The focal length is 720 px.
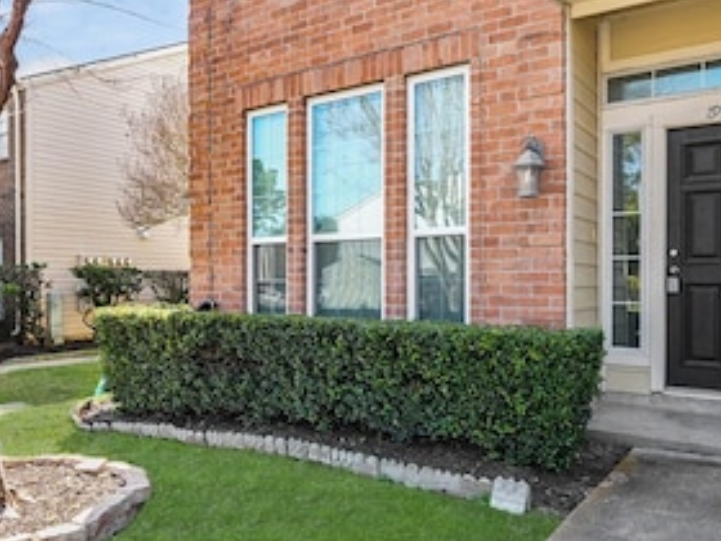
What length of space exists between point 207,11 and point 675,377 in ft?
18.2

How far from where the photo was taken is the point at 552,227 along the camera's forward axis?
5011 millimetres

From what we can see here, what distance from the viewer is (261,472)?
4.86 metres

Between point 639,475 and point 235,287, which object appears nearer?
point 639,475

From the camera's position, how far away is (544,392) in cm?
426

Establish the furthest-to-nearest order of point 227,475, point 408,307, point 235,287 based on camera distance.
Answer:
point 235,287 → point 408,307 → point 227,475

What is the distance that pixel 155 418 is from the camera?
6301 millimetres

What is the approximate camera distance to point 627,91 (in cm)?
547

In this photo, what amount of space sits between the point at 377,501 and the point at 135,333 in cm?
306

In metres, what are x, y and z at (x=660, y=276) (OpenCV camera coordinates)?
(2.26, 0.03, 5.36)

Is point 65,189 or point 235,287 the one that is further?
point 65,189

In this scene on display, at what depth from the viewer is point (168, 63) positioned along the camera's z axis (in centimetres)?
1748

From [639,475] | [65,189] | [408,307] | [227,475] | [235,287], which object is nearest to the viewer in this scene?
[639,475]

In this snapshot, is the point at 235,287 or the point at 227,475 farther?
the point at 235,287

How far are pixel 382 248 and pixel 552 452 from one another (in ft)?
7.56

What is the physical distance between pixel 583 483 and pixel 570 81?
2659 millimetres

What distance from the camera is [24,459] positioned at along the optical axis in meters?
5.07

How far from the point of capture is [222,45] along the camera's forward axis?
23.4 feet

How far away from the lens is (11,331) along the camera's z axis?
14130mm

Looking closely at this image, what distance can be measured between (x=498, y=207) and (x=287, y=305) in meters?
2.31

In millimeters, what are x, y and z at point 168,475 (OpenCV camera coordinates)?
(-1238, 1311, 4876)

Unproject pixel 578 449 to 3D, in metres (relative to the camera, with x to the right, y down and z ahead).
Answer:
(1.30, 1.05, 4.36)

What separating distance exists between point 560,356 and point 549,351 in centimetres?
6
